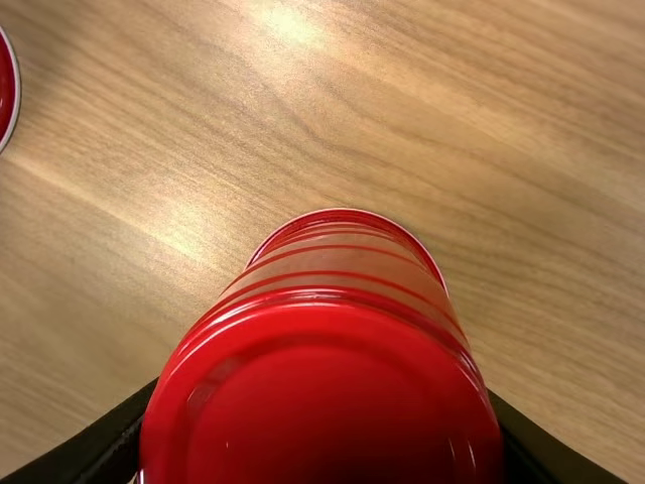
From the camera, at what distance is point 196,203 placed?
17.7 cm

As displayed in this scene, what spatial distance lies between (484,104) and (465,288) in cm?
8.0

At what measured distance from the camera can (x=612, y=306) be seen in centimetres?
16.7

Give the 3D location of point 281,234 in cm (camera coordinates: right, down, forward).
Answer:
(-1.5, -0.4, 17.4)

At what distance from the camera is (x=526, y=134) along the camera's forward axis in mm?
165

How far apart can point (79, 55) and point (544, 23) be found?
0.673 feet

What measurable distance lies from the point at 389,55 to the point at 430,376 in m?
0.148

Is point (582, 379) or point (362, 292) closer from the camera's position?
point (362, 292)

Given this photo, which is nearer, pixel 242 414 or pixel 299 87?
pixel 242 414

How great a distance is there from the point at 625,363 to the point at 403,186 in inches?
4.86

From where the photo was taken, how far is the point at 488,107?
0.544 ft

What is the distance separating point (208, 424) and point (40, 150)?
0.175 m

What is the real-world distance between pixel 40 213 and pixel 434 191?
0.182 m

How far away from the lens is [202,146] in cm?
17.6

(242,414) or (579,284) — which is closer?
(242,414)

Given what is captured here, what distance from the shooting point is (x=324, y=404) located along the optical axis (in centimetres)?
6.4

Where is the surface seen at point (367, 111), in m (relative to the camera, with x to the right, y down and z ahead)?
(0.022, -0.057, 0.170)

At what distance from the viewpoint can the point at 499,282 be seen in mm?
170

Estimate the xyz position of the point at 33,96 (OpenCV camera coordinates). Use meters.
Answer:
(-0.131, -0.069, 0.180)

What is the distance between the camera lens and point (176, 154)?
0.177 metres

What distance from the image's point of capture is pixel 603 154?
0.537 feet
